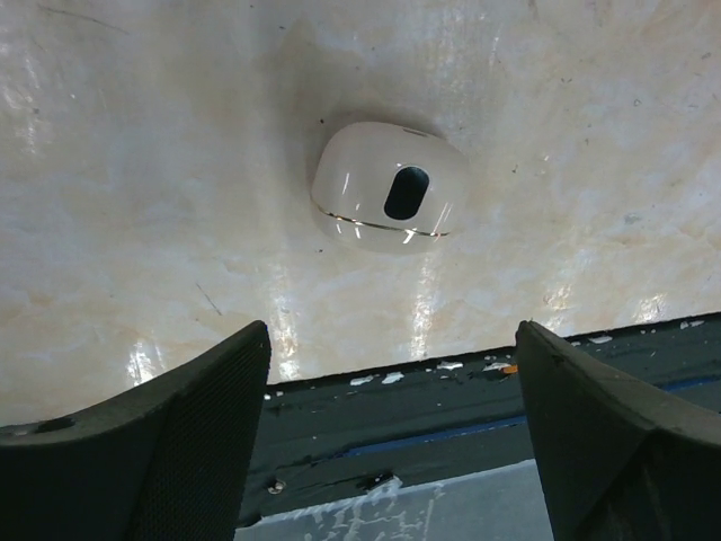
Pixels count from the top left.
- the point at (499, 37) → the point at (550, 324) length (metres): 0.157
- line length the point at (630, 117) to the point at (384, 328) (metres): 0.138
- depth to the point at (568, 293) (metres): 0.244
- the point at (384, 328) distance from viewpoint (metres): 0.232
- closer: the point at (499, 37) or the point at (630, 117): point at (499, 37)
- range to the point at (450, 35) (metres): 0.152
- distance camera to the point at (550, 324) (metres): 0.257
